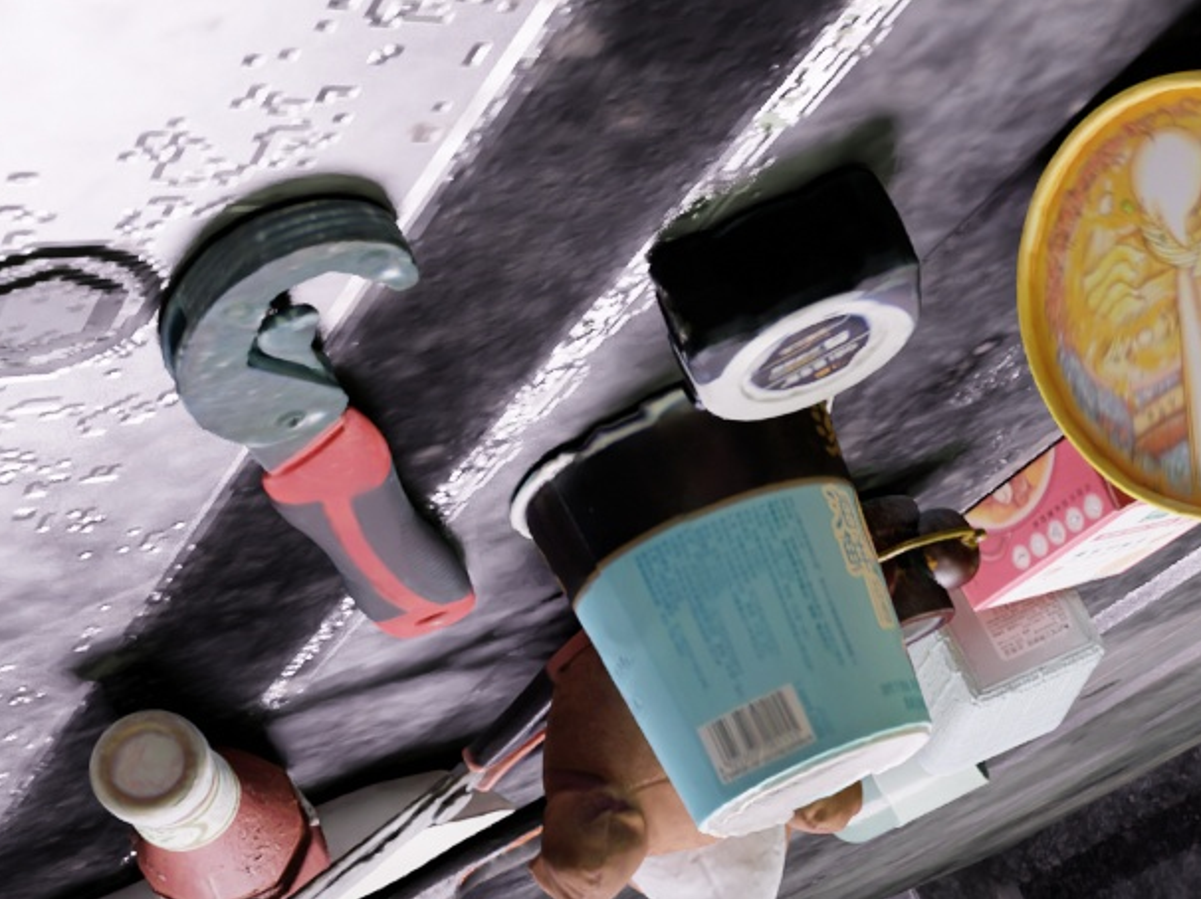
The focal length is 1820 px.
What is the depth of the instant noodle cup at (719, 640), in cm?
57.2
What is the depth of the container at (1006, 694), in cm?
93.9
